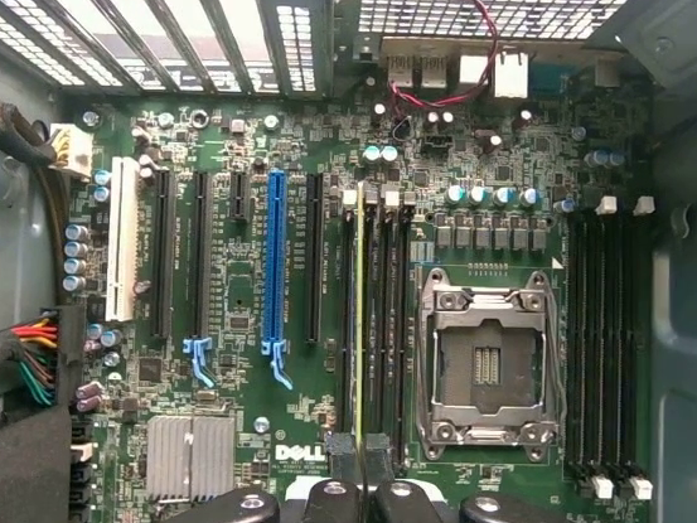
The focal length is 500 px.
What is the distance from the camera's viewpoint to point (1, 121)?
0.678 feet

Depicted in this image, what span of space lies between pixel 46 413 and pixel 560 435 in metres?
0.260

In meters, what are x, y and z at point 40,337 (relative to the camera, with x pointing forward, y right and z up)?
(0.232, -0.148, -0.036)

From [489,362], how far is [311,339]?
3.84 inches

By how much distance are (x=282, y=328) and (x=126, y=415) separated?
0.096 m

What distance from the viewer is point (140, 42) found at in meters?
0.213

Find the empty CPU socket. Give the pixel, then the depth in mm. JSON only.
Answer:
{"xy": [487, 359], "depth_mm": 271}

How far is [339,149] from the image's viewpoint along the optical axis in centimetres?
27.6

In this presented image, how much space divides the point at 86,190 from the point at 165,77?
7.7 cm

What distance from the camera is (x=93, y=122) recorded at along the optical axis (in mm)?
270

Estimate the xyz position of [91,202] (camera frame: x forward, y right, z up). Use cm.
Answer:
(26.8, -14.2, 3.3)

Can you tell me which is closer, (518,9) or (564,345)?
(518,9)

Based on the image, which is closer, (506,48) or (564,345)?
(506,48)

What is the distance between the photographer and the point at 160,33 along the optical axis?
0.206 meters

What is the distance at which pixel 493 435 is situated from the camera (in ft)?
0.877

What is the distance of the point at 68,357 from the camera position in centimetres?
24.5

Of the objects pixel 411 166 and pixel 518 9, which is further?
pixel 411 166

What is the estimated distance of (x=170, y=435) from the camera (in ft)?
0.842

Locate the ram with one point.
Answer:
(359, 321)
